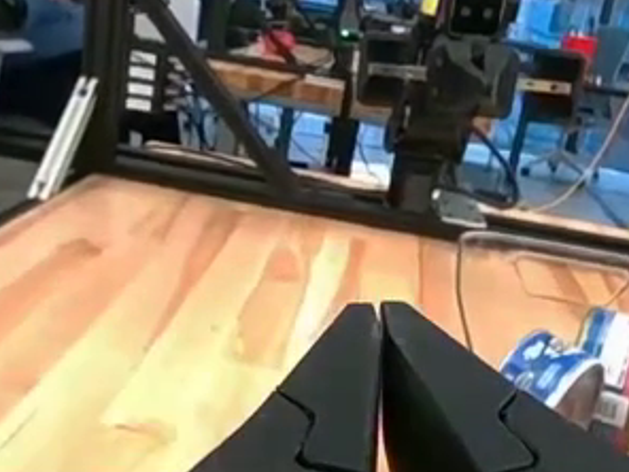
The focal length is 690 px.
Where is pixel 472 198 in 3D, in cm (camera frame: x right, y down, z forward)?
(19.0, -4.5, 82.5)

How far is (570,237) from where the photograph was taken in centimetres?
80.4

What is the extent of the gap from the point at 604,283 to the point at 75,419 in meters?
0.55

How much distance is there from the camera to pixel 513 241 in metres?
0.76

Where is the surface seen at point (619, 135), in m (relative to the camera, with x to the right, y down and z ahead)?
(1.915, -0.635, 4.283)

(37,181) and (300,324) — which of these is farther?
(37,181)

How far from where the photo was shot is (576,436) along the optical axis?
64mm

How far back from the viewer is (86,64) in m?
0.75

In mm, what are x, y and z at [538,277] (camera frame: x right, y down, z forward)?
(229, 42, 701)

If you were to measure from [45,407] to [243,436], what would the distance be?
14.11 inches

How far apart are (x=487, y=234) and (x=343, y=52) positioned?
4.218 ft

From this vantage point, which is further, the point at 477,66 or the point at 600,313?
the point at 477,66

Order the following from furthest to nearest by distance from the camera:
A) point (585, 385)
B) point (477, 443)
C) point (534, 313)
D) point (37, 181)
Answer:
point (37, 181) > point (534, 313) > point (585, 385) > point (477, 443)

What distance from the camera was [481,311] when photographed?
597 millimetres

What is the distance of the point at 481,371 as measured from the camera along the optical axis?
0.08 meters

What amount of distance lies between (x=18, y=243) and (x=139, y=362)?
0.21 metres

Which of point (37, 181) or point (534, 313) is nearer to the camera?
point (534, 313)

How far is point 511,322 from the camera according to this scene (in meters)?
0.59

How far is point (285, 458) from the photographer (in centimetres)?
6.1

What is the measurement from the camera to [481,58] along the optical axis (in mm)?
567

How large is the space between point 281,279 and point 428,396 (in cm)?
52.2

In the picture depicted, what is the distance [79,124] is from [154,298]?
0.950 ft

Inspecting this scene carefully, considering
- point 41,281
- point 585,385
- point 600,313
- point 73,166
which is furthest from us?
point 73,166
